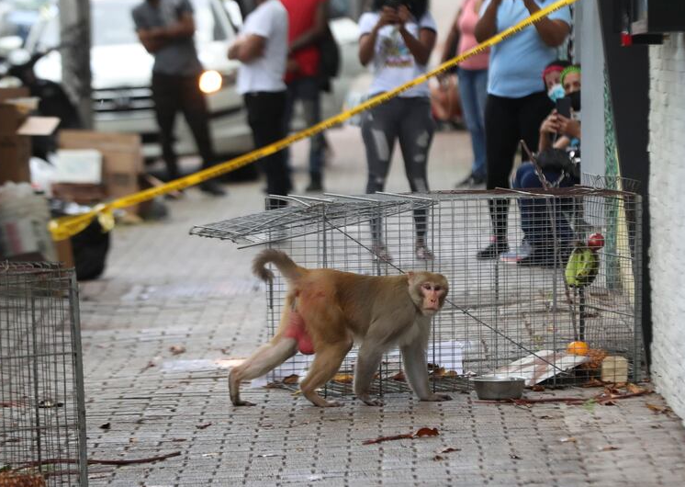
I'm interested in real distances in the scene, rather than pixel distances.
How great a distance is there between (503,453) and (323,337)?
1742 mm

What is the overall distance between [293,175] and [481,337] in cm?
1999

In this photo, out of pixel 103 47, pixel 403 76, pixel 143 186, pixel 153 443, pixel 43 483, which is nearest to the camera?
pixel 43 483

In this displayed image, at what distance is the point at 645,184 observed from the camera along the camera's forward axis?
13.5m

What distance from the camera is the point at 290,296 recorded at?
12938mm

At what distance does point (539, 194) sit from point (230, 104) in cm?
1952

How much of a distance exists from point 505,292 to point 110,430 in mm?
2545

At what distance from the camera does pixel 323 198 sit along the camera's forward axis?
13999 mm

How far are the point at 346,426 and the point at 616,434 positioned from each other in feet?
4.86

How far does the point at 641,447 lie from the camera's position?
36.6 feet

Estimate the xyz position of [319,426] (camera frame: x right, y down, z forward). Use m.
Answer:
(-0.11, 0.90, 12.48)

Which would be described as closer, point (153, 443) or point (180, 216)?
point (153, 443)

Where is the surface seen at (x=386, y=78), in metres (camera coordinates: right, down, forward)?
(0.34, -1.27, 19.54)

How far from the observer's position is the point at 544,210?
1367cm

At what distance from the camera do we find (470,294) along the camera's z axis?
47.8 ft

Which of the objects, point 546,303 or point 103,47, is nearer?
point 546,303

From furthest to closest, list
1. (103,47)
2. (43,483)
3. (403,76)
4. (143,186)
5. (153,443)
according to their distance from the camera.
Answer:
(103,47) → (143,186) → (403,76) → (153,443) → (43,483)

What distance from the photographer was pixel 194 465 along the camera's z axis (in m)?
11.4

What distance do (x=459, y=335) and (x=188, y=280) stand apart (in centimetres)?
731

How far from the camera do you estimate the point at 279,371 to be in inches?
573

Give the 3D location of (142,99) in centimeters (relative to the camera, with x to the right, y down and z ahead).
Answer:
(-253, -182, 3218)

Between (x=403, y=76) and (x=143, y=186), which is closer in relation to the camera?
(x=403, y=76)

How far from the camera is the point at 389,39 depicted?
63.9 ft
